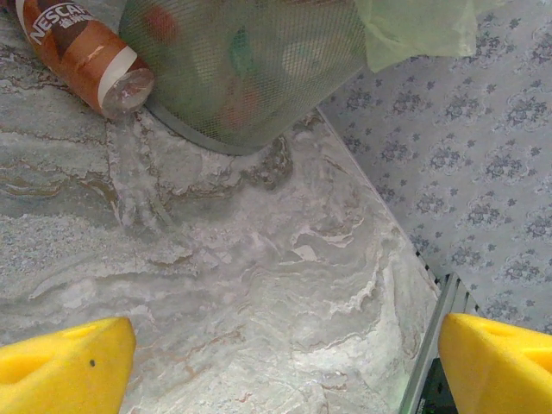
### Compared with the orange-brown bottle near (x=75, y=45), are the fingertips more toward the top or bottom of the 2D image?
bottom

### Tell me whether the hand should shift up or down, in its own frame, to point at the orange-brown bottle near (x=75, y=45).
up

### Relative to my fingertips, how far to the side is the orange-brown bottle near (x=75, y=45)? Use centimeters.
left by 15.9 centimeters

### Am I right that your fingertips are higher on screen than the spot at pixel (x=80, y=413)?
yes

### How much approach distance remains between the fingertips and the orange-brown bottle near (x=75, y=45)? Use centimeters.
around 21.1 centimeters

